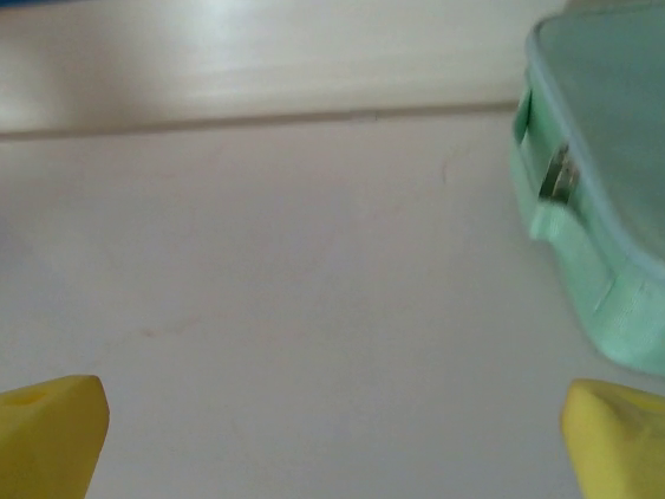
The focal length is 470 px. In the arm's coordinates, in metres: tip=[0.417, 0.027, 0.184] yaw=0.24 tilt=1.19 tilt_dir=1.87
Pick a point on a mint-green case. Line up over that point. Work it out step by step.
Mint-green case: at (638, 187)
Going straight down, the gripper lands: below the image
Gap right in the image: about 0.139 m
Gap up in the image: about 0.132 m
Image right, in the arm's axes = (cos(yaw), sin(yaw)) = (cos(0.24), sin(0.24)) = (0.971, 0.238)
Image up, in the arm's axes = (-sin(yaw), cos(yaw)) = (-0.238, 0.971)
Move = gap right * image right + gap up * image up = 0.139 * (0.971, 0.238) + 0.132 * (-0.238, 0.971) = (0.104, 0.161) m
New position = tip + move = (0.417, 0.027) + (0.104, 0.161) = (0.521, 0.188) m
Length of the move = sqrt(0.104^2 + 0.161^2) = 0.192 m
Lined up before the move (within 0.02 m)? 0.192 >= 0.02, so no
